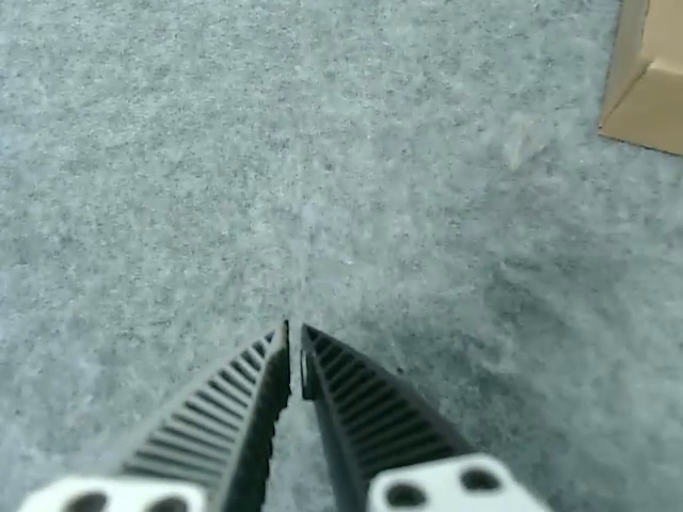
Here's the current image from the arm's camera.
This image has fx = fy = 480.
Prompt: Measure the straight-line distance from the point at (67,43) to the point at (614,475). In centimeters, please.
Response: 28.9 cm

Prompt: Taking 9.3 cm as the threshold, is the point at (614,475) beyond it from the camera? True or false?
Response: true

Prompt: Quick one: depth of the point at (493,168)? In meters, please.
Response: 0.194 m

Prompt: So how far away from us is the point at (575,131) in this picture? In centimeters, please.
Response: 19.7 cm

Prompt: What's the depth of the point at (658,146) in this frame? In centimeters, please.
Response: 18.8 cm

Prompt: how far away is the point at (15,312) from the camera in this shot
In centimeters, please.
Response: 18.7 cm

